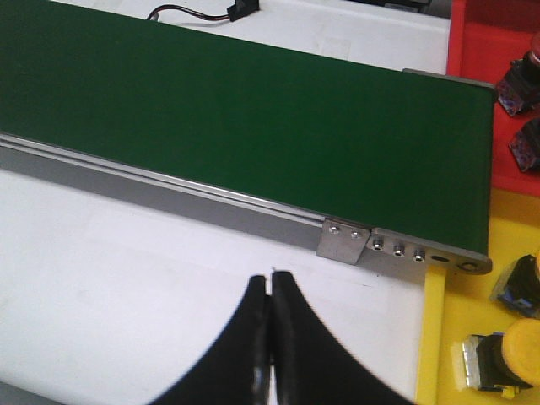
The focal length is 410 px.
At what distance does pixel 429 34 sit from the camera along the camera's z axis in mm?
477

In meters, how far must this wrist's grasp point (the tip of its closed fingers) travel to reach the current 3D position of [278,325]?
0.030

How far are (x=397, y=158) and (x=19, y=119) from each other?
11.71 inches

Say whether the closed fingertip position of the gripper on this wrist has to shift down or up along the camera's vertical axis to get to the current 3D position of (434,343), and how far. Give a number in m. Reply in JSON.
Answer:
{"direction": "down", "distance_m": 0.074}

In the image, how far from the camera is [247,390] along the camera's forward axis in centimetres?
6.3

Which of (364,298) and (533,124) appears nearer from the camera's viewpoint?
(364,298)

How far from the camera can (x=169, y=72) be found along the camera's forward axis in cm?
35.6

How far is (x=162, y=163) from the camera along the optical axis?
1.026 feet

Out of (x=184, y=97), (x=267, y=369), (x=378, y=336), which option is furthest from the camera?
(x=184, y=97)

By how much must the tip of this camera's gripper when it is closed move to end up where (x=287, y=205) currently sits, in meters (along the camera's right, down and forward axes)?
(0.011, -0.023, 0.180)

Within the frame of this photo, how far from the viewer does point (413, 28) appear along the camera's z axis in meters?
0.482

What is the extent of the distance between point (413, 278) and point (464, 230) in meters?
0.073

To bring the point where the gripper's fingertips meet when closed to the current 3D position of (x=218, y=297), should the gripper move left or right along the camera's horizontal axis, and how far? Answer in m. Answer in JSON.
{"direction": "left", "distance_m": 0.042}

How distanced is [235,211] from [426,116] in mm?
178

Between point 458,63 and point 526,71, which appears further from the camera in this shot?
point 458,63

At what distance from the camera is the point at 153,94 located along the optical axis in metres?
0.345

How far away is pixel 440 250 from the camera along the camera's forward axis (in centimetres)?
28.0

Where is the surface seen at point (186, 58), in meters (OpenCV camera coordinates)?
(-0.070, -0.117, 0.364)

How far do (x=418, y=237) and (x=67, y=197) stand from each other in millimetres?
301

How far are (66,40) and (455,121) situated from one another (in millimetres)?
340

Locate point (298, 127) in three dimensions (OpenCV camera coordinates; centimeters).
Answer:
(2.5, -5.2, 32.9)

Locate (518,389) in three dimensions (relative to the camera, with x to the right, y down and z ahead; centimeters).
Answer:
(16.1, 12.6, 26.7)

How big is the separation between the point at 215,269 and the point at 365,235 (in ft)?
0.421

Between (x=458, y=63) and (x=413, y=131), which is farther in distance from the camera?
(x=458, y=63)

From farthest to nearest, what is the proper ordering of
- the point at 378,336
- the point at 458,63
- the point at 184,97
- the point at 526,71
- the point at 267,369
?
the point at 458,63 > the point at 526,71 > the point at 184,97 > the point at 378,336 > the point at 267,369

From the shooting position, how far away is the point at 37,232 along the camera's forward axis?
364mm

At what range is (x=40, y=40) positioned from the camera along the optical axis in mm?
375
